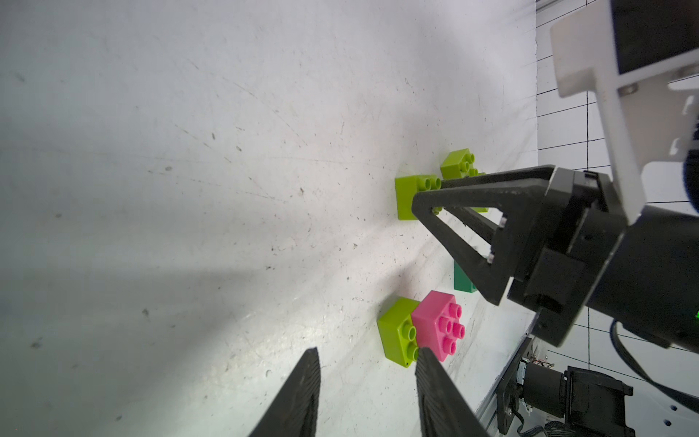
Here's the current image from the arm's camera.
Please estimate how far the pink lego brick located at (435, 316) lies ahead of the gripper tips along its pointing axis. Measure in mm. It's 57 mm.
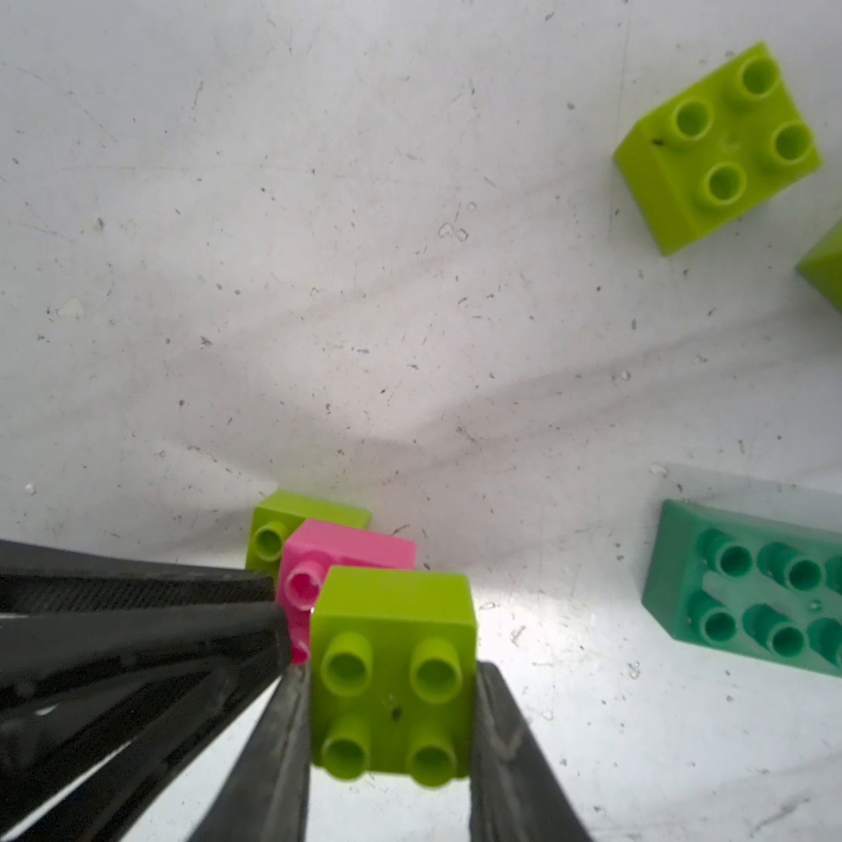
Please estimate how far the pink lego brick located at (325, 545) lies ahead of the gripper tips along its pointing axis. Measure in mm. It's 29 mm.
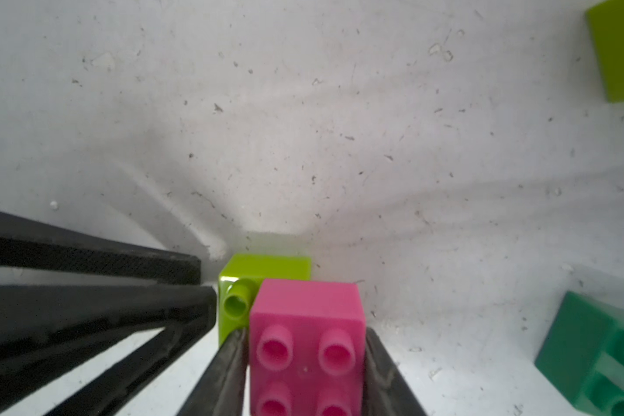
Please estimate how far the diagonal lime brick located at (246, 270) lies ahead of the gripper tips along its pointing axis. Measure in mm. It's 13 mm.
